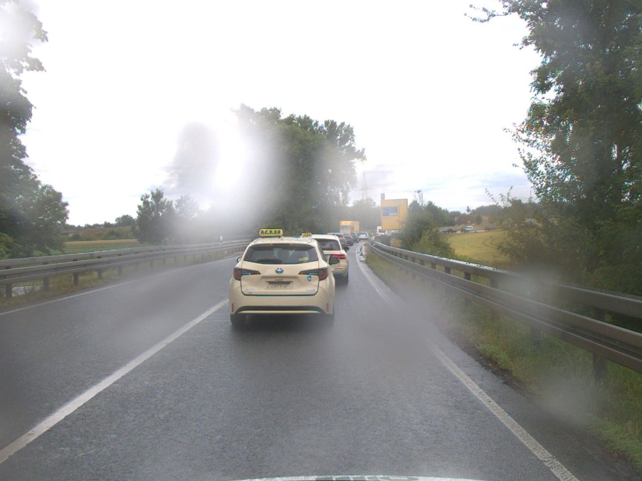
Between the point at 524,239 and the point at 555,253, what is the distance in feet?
3.13

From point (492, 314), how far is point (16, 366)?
738 centimetres

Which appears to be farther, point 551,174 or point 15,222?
point 15,222

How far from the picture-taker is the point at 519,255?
13704mm

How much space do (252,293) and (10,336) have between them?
12.4 feet

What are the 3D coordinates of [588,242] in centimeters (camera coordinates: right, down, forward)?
(480, 4, 1154)

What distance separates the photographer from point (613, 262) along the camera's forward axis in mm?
11252

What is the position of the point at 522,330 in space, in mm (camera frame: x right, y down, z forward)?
(3041, 1293, 9745)

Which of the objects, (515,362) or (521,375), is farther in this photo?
(515,362)

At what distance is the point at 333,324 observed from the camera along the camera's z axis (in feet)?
33.8

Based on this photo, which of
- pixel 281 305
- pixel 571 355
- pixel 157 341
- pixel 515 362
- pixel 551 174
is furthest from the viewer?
pixel 551 174

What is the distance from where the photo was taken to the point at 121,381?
6.87 metres

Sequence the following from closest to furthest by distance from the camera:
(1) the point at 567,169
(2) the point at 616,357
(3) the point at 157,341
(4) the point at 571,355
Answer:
1. (2) the point at 616,357
2. (4) the point at 571,355
3. (3) the point at 157,341
4. (1) the point at 567,169

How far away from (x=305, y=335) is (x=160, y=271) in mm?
17236

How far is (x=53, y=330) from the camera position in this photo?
409 inches

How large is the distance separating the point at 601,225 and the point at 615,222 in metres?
2.11

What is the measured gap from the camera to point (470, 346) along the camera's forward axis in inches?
348

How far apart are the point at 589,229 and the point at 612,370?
6482mm

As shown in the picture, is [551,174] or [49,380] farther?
[551,174]

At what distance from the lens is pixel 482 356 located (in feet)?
26.6

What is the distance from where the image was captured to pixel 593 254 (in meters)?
11.5

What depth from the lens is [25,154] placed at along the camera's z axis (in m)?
19.3

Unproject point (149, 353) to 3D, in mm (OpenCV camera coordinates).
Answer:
(-2212, 1391, 8397)
